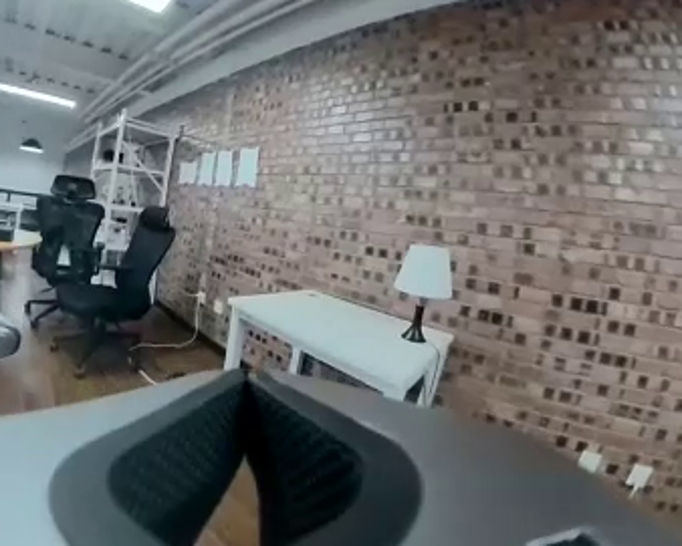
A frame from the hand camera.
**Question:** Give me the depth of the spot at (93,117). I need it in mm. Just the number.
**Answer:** 3468

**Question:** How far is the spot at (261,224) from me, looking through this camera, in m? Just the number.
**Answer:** 1.923

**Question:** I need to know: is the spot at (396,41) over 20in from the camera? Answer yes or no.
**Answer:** Yes.

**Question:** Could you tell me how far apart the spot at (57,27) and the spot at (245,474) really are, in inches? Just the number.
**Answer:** 160.8

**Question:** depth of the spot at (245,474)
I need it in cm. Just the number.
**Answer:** 120.4

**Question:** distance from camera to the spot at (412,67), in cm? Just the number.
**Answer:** 134.8

